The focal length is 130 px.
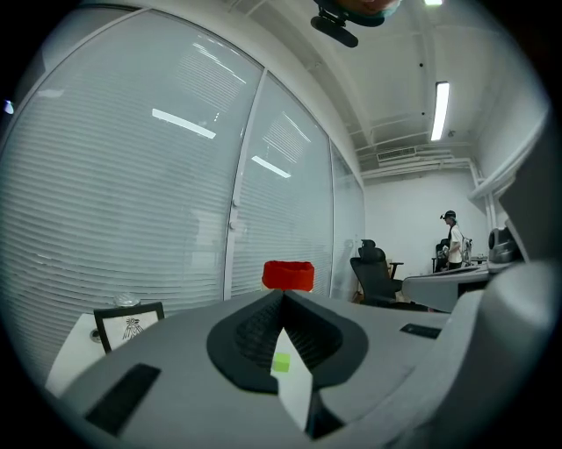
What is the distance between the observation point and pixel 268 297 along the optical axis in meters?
0.088

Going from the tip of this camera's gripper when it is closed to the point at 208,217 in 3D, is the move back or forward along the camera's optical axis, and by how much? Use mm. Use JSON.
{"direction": "forward", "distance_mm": 356}

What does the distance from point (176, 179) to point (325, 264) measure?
123.4 centimetres

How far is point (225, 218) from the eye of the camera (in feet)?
1.691

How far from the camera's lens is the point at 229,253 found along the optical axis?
1.639 ft

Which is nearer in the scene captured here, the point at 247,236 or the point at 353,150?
the point at 247,236

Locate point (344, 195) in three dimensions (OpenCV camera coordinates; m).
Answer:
(0.911, -0.375, 1.736)

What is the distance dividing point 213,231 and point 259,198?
0.277 metres

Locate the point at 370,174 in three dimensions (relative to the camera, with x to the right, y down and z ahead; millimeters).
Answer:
(2299, -1218, 2888)

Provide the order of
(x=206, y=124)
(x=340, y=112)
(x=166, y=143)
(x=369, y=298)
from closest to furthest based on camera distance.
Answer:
(x=166, y=143) < (x=206, y=124) < (x=369, y=298) < (x=340, y=112)

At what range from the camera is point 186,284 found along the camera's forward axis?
38.3cm

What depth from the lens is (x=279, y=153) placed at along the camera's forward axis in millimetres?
783

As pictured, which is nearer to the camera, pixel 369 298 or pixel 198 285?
pixel 198 285

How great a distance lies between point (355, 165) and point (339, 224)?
200.5 centimetres

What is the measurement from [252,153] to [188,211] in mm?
428

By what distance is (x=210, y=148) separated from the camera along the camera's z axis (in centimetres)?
47.0

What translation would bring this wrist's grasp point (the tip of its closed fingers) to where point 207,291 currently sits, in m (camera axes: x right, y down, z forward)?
(-0.283, 0.211, 0.325)

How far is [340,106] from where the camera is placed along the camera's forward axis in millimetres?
1998

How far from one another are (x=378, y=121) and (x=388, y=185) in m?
1.541

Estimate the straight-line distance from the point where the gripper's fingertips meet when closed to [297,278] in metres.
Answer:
0.284

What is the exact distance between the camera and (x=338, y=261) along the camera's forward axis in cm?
142.0

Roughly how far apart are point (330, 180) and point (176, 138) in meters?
1.397

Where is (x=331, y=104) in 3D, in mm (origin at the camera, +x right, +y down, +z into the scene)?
(980, -2248, 1925)

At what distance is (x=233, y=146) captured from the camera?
1.800ft

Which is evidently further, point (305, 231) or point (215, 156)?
point (305, 231)

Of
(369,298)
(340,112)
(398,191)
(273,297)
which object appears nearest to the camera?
(273,297)

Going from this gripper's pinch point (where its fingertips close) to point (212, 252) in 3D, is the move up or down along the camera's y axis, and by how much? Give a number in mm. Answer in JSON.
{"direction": "down", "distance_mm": 60}
